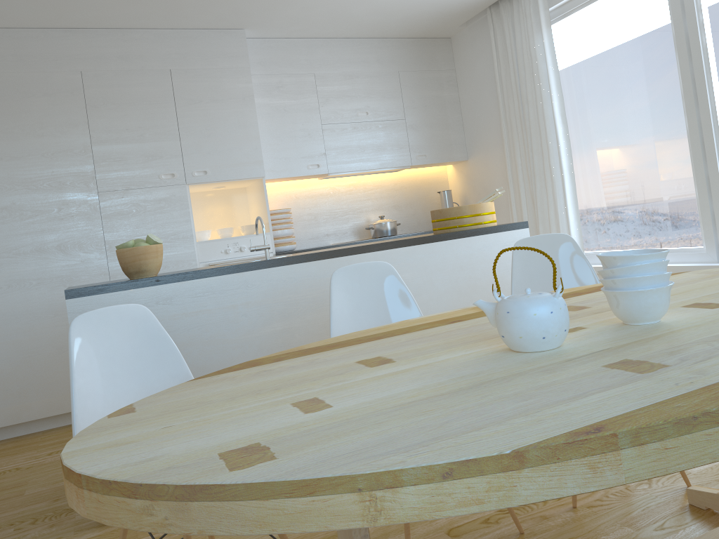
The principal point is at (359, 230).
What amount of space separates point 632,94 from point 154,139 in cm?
332

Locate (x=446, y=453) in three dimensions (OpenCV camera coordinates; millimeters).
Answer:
(108, 275, 766)

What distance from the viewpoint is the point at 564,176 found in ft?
14.9

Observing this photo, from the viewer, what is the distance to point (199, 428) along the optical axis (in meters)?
1.03

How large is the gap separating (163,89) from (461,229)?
248 centimetres

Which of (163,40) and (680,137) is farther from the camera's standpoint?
(163,40)

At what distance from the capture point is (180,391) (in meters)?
1.34

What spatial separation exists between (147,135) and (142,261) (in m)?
1.97

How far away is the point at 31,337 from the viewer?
4.09 meters

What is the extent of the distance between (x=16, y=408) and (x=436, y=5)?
4150 mm

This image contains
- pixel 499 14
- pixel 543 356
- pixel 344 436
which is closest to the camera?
pixel 344 436

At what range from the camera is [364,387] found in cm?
115

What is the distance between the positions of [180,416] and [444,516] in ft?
1.89

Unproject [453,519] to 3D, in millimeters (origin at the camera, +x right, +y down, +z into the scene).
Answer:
(322, 987, 2118)

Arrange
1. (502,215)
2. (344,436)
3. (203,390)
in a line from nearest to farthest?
(344,436)
(203,390)
(502,215)

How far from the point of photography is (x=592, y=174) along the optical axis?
4.53 metres

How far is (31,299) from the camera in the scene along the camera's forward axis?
13.5ft

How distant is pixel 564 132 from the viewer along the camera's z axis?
456 cm

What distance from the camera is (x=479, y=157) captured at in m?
5.61

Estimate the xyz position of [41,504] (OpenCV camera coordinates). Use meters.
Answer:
(-1.43, 1.24, 2.80)

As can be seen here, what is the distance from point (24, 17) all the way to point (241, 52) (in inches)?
57.8

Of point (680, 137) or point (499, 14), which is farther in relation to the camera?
point (499, 14)

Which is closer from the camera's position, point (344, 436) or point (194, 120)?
point (344, 436)
